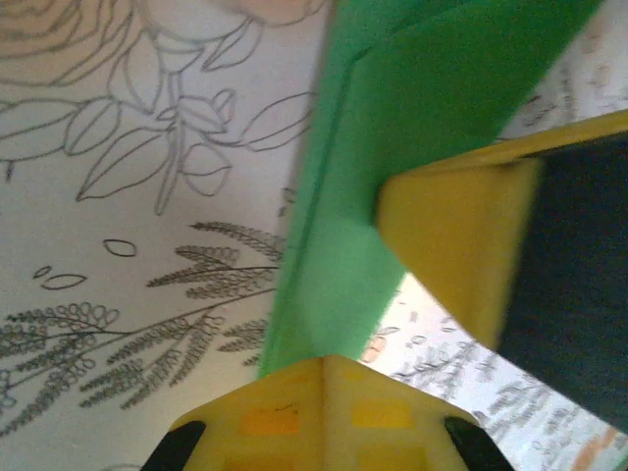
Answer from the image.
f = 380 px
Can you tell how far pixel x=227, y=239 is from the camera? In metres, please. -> 0.078 m.
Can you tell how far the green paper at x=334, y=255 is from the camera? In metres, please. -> 0.094 m.
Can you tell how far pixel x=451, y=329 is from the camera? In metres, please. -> 0.130 m.
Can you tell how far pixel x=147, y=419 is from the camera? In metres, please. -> 0.079 m.
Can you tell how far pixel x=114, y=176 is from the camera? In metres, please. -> 0.064 m.
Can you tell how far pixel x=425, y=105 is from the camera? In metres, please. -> 0.096 m.
